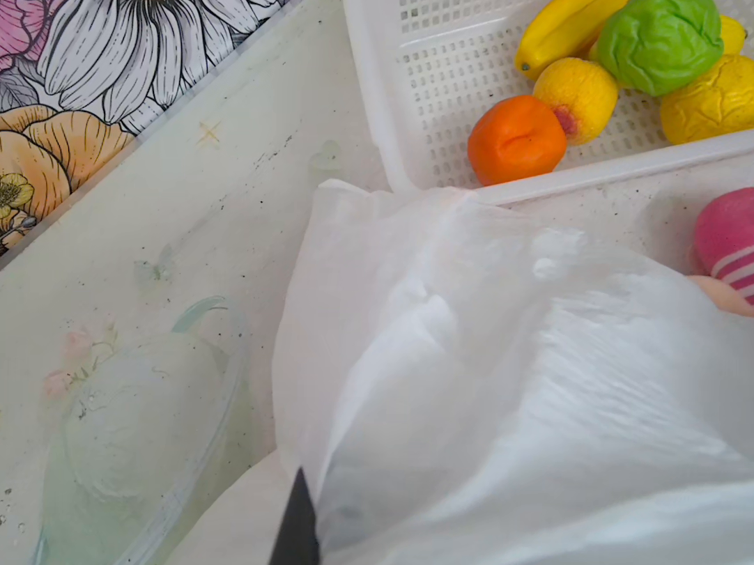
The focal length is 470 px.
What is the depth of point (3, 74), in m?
0.416
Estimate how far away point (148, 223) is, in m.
0.483
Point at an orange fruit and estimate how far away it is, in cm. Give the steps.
Location: (516, 143)
Endpoints: (468, 149), (562, 127)
Apparent span = sqrt((562 - 468)^2 + (149 - 127)^2) = 97 px
Physical span ≈ 7.1 cm
Depth = focal length * physical span / apparent span = 470 * 7.1 / 97 = 34.4 cm
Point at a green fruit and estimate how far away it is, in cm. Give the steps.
Location: (659, 44)
Endpoints: (629, 0), (700, 75)
Apparent span = sqrt((700 - 629)^2 + (75 - 0)^2) = 103 px
Physical span ≈ 7.1 cm
Depth = focal length * physical span / apparent span = 470 * 7.1 / 103 = 32.4 cm
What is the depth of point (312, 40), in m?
0.532
